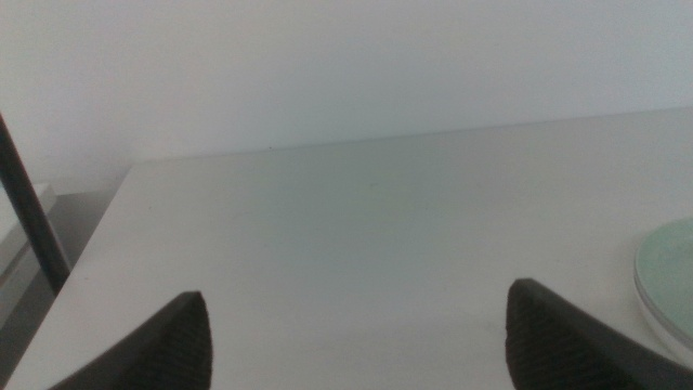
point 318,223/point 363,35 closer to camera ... Point 318,223.
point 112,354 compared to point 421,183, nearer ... Point 112,354.
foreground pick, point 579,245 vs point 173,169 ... Point 579,245.
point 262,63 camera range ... 58.9 cm.
